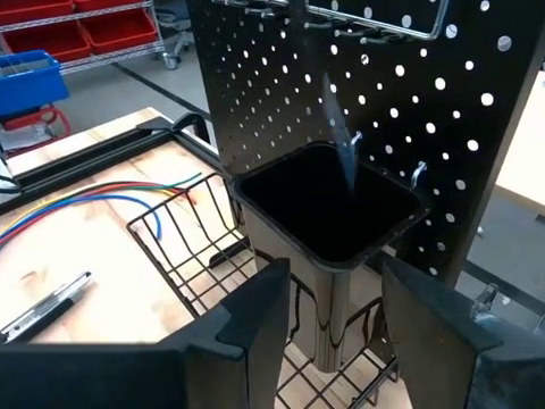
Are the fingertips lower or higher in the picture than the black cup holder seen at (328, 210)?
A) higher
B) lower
B) lower
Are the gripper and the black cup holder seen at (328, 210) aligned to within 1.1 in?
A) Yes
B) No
B) No
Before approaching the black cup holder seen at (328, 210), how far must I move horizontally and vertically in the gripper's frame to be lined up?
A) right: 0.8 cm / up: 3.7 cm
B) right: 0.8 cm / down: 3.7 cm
B) right: 0.8 cm / down: 3.7 cm
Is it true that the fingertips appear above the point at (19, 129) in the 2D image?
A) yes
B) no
B) no
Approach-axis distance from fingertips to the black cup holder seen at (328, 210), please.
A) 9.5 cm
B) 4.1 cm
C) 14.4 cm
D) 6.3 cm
C) 14.4 cm
